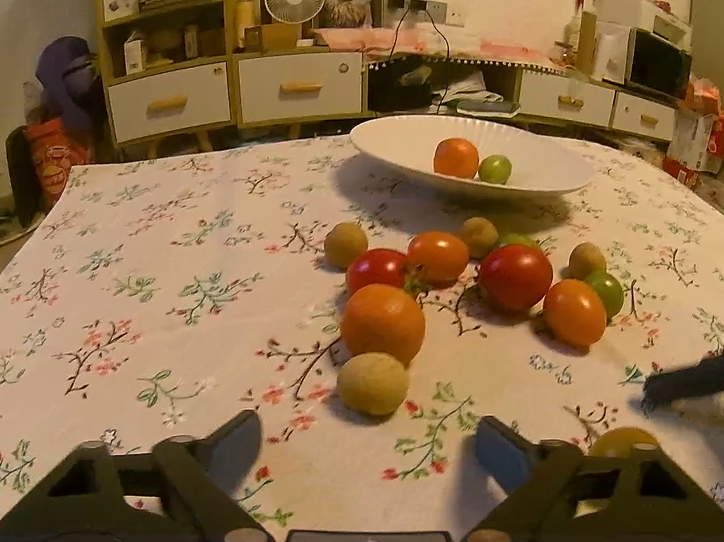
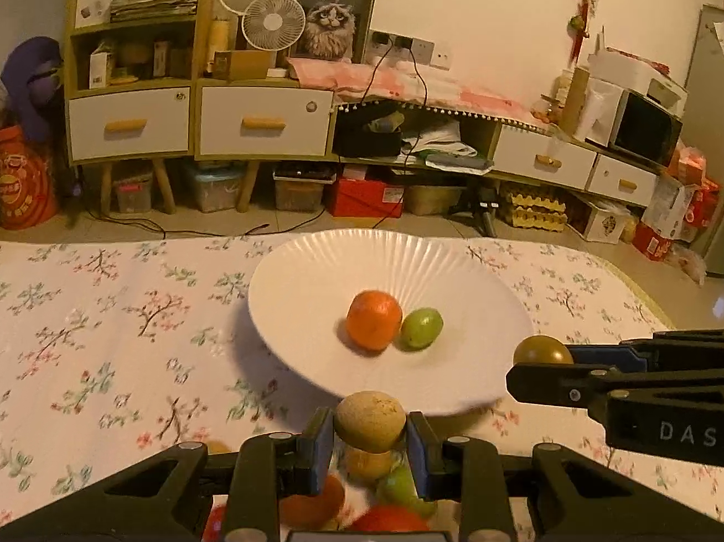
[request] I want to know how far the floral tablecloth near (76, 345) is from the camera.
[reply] 25.2 centimetres.
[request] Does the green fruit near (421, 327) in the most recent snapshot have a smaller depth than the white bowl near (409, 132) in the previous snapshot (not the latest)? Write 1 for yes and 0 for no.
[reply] 1
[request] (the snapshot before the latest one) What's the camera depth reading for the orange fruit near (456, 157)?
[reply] 30.9 centimetres.
